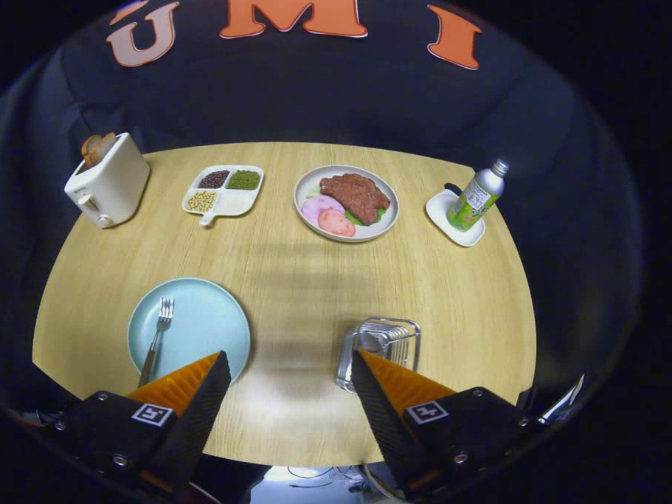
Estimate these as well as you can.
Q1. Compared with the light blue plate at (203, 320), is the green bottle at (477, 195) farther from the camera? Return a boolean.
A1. true

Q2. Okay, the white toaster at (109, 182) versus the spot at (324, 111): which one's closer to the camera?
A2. the white toaster at (109, 182)

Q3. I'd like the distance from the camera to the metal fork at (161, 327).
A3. 280 mm

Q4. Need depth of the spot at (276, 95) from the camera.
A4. 509 mm

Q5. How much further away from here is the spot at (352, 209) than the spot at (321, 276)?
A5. 58 mm

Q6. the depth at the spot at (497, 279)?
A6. 413 mm

